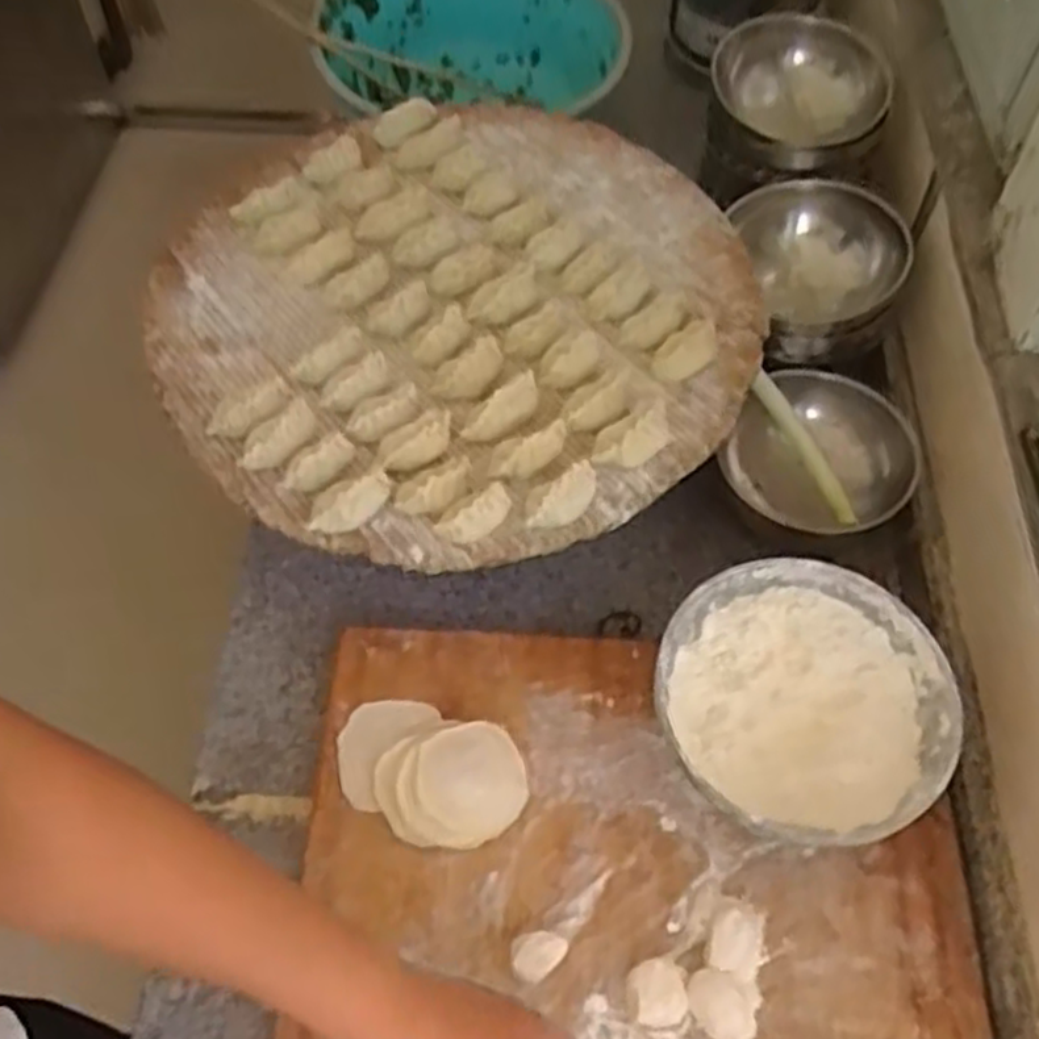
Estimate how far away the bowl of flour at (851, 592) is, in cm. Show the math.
Opposite edges: (653, 700), (961, 700)
True span ≈ 18.7 cm
Span in the image = 961 - 653 = 308 px
Focal length ≈ 990 px
Distance = focal length × true span / span in the image = 990 × 18.7 / 308 = 60.1 cm
